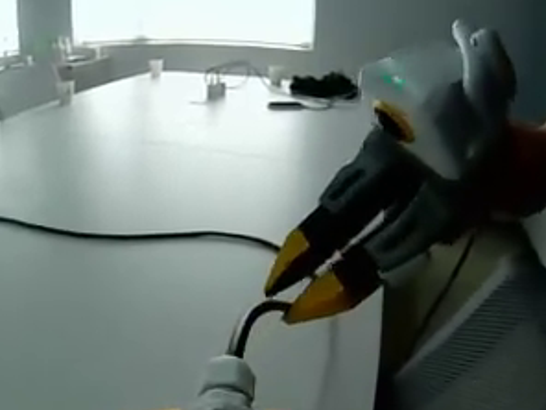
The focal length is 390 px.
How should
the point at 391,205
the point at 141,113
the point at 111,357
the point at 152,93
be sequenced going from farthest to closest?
the point at 152,93 > the point at 141,113 > the point at 111,357 > the point at 391,205

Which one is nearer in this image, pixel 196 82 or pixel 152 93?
pixel 152 93

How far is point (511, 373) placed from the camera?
8.34 inches

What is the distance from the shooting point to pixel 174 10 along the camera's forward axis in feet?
8.27

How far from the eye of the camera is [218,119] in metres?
1.11

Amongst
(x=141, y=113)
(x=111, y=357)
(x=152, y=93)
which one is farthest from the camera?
(x=152, y=93)

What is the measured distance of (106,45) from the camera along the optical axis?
267.5 cm

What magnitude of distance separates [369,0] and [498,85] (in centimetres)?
236.9

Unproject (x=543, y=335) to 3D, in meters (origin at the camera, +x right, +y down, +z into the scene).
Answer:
(0.180, 0.077, 0.200)

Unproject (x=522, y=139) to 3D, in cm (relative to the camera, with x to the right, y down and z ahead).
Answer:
(16.2, -4.5, 21.2)

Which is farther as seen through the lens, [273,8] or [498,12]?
[273,8]

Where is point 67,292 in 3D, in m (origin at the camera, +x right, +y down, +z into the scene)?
(-0.226, 0.095, 0.381)

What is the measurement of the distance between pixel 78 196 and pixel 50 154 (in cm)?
28.0

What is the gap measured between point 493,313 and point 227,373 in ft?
0.72

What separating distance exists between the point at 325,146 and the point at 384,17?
5.554ft

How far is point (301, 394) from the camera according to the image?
0.30m

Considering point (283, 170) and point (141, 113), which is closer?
point (283, 170)

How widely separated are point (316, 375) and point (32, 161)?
74.7 centimetres

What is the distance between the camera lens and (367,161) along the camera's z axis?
25.2cm

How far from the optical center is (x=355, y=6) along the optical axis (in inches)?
85.61

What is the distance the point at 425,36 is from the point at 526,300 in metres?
2.33

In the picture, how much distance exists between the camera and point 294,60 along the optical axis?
2.42 metres

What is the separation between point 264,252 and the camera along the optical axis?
0.49m
